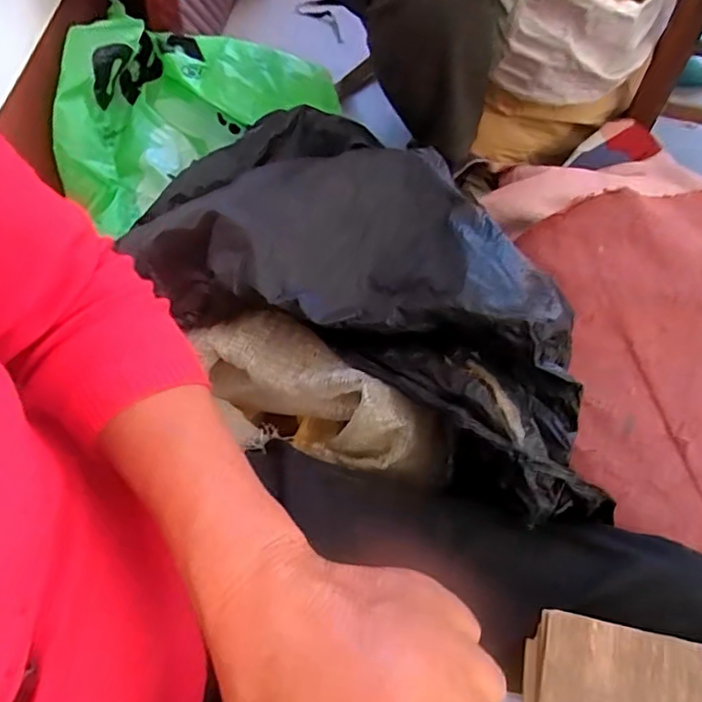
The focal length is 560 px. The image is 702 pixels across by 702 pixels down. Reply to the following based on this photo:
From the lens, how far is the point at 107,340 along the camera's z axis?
0.883 ft

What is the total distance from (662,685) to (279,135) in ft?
2.206

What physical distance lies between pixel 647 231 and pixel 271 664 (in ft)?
1.782

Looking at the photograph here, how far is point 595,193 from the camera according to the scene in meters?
0.591

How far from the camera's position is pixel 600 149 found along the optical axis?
2.716ft

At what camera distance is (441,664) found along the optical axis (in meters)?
0.203

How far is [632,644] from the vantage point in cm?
31.1

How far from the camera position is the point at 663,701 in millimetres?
298

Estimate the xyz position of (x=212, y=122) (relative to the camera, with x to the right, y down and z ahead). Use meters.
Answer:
(-0.234, -0.386, 0.946)

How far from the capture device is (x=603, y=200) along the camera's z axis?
584mm

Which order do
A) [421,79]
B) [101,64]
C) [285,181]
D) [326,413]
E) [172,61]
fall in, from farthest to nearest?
[172,61], [101,64], [421,79], [285,181], [326,413]

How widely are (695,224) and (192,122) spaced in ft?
2.546

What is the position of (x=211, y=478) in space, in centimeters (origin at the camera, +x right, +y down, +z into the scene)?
(-6.1, 5.5, 24.3)

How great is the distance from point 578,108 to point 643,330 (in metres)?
0.428

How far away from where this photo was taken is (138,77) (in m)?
0.931

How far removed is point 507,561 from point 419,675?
207 mm

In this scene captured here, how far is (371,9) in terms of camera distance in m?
0.563

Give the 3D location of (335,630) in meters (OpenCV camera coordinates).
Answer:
(-0.006, 0.102, 0.205)

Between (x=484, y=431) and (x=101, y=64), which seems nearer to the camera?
(x=484, y=431)

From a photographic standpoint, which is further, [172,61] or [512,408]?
[172,61]

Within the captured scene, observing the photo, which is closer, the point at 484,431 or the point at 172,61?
the point at 484,431

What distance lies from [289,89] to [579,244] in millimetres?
537

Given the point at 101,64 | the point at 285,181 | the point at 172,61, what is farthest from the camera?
the point at 172,61
